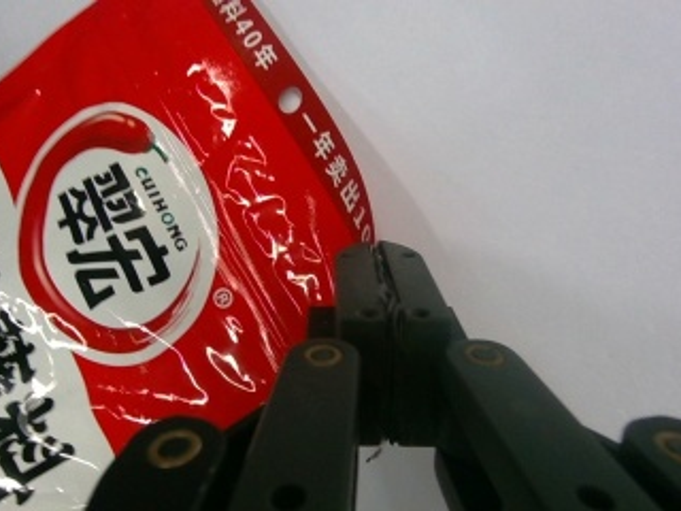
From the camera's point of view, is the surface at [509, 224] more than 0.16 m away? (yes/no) no
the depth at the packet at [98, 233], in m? 0.134 m
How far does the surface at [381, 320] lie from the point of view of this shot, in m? 0.080 m
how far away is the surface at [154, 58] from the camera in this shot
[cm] 14.2 cm
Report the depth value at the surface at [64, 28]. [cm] 15.7 cm
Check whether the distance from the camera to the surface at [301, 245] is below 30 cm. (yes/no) yes
